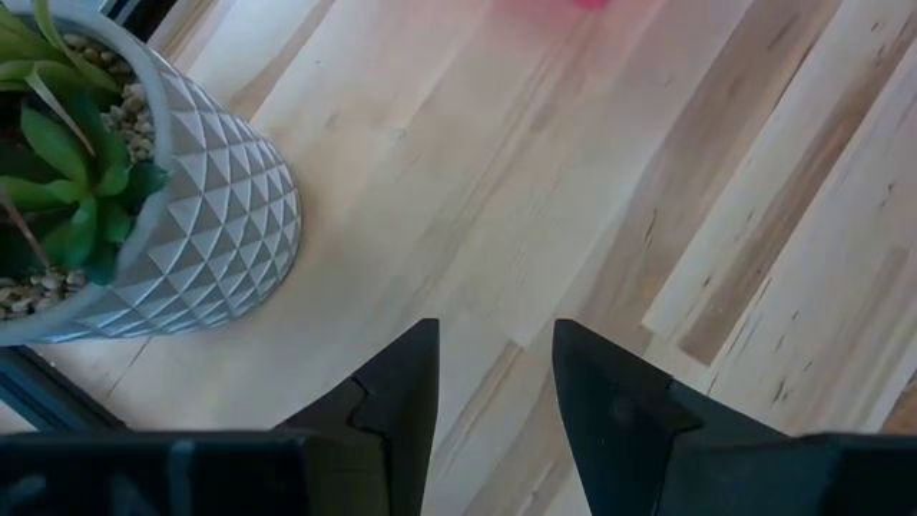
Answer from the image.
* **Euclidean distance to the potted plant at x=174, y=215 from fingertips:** 0.14 m.
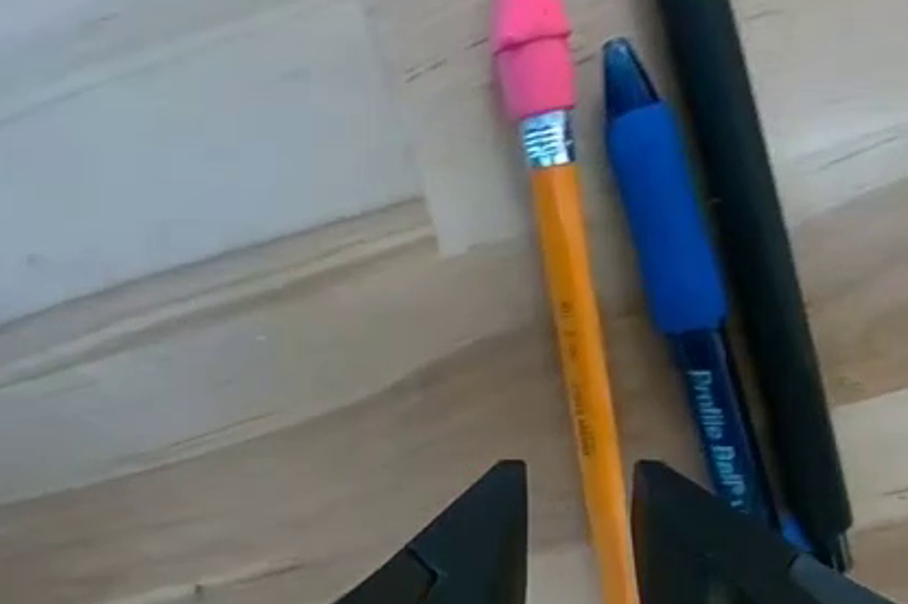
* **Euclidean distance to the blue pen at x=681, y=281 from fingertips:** 0.04 m.
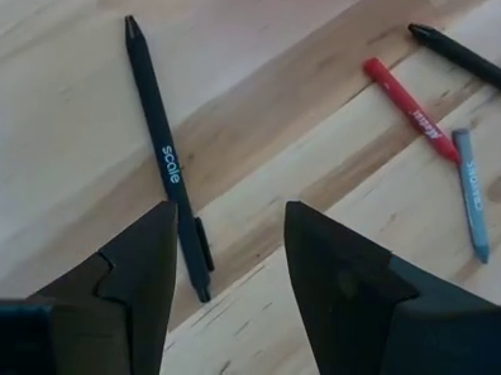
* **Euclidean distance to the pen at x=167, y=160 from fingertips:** 0.09 m.
